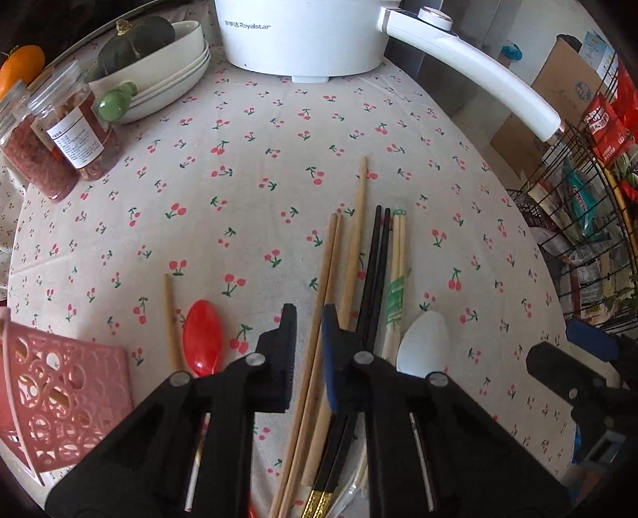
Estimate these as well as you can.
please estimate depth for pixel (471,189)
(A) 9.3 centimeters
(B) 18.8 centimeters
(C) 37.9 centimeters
(B) 18.8 centimeters
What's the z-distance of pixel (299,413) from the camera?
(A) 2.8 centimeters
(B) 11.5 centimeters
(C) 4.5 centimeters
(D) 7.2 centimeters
(B) 11.5 centimeters
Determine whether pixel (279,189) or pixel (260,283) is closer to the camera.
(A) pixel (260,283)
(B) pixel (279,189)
(A) pixel (260,283)
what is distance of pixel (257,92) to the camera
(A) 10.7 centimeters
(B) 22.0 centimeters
(B) 22.0 centimeters
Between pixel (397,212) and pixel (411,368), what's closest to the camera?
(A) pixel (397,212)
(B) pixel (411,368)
(B) pixel (411,368)
